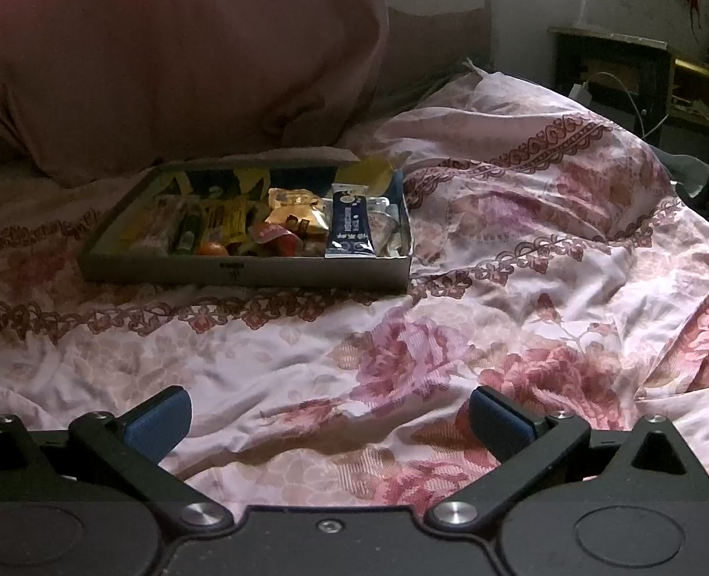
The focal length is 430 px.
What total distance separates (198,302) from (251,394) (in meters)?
0.132

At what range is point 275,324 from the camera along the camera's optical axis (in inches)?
14.68

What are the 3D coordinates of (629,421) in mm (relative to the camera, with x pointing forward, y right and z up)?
(274, 215, -103)

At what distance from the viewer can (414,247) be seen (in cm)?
48.9

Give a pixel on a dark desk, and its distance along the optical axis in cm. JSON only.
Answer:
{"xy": [664, 73], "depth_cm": 66.3}

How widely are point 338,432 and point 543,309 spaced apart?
0.247m

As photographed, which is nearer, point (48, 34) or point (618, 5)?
point (48, 34)

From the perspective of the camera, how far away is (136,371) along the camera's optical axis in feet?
1.019

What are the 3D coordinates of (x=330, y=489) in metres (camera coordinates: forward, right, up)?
(0.240, -0.013, -0.122)

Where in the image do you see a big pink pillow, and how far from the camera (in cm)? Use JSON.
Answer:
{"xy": [164, 22], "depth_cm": 62.8}

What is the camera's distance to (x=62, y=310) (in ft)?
1.198

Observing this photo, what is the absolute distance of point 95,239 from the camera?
17.15 inches

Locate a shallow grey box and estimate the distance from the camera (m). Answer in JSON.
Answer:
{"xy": [243, 273], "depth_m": 0.403}

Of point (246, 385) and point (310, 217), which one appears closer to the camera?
point (246, 385)

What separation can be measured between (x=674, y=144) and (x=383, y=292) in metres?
0.825

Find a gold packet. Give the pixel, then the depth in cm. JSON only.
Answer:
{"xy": [296, 213], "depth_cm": 42.7}

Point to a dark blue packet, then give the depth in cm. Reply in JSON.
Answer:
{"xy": [351, 229], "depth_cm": 42.4}

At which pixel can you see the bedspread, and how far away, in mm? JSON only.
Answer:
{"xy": [526, 257], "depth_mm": 441}

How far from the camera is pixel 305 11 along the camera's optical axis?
0.663 meters

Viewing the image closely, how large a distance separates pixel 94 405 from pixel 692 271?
2.026 ft

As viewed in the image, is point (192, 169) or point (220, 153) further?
point (220, 153)

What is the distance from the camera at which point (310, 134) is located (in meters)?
0.806

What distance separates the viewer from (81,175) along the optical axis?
0.617 meters
